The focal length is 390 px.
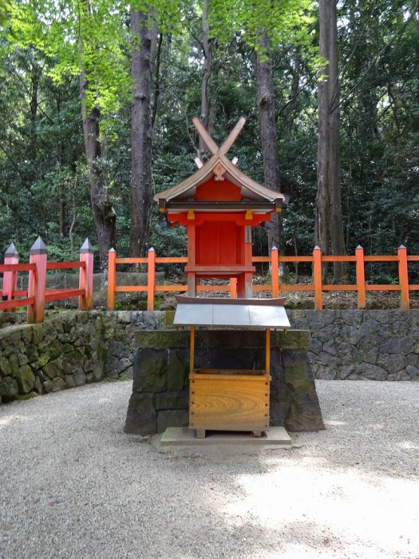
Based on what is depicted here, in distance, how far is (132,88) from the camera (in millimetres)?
9250

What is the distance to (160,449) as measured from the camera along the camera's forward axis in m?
3.46

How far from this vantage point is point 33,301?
573 cm

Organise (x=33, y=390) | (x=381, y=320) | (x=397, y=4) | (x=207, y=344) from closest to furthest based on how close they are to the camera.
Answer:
(x=207, y=344)
(x=33, y=390)
(x=381, y=320)
(x=397, y=4)

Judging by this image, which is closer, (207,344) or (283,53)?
(207,344)

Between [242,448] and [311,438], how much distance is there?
75 centimetres

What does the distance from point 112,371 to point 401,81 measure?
1431cm

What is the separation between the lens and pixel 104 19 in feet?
28.7

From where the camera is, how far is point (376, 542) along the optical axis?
2.08 meters

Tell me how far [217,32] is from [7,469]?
31.3 feet

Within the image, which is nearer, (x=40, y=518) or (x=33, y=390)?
(x=40, y=518)

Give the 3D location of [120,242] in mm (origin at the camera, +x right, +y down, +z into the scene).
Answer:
(-3035, -1260, 13109)

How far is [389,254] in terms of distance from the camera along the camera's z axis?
13164mm

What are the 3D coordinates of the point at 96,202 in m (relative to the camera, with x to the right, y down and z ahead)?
(-2.77, -1.88, 9.42)

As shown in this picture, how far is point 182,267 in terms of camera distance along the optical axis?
505 inches

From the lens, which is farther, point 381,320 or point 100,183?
point 100,183

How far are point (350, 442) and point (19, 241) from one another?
14.8 meters

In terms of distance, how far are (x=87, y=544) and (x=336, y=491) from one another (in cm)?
165

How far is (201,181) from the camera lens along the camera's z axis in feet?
13.0

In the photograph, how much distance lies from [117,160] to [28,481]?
464 inches

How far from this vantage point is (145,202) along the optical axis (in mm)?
9297

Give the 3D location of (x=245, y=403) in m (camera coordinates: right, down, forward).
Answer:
(0.34, 1.17, 3.64)

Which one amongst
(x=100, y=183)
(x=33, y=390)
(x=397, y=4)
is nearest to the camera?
(x=33, y=390)
